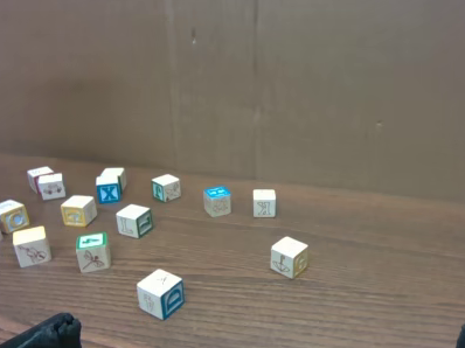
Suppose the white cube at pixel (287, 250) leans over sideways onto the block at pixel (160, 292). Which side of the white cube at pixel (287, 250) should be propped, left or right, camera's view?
left
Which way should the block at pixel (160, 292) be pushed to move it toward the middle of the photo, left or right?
right
